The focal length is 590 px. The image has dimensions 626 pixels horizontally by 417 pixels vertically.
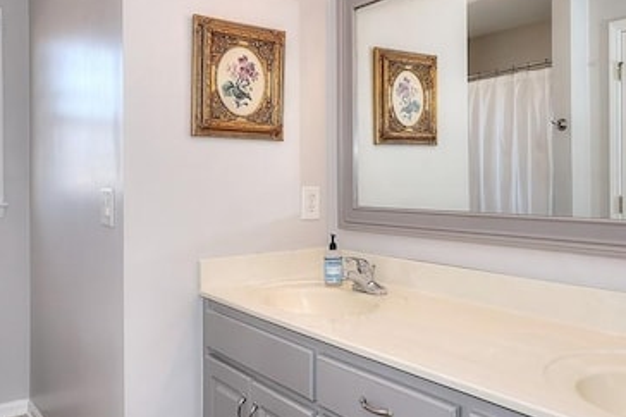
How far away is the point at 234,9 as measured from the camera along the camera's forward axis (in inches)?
82.3

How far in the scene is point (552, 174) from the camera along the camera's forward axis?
1566 mm

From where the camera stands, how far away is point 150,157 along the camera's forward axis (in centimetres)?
195

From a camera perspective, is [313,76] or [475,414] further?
[313,76]

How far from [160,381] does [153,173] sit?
696 millimetres

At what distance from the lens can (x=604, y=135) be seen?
1427mm

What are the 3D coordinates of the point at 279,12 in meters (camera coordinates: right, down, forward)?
(-0.12, -0.74, 2.20)

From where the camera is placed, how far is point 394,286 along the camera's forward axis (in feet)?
6.71

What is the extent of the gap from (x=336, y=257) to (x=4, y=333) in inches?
80.1

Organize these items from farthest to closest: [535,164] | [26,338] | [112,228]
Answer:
[26,338] → [112,228] → [535,164]

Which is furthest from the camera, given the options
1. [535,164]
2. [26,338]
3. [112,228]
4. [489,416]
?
[26,338]

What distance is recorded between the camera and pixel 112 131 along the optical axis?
200 centimetres

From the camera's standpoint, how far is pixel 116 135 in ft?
6.45

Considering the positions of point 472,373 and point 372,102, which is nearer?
point 472,373

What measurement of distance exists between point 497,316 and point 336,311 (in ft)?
1.97

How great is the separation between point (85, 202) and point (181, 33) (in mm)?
761

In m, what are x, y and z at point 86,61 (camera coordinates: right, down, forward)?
(-0.84, -0.55, 2.23)

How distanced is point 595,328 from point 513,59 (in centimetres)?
78

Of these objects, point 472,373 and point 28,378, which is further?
point 28,378

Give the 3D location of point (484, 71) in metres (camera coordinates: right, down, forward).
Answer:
(0.53, -0.42, 1.77)

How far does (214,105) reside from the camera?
2.05 metres

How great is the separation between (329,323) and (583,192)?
75 centimetres

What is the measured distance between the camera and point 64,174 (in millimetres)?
2547
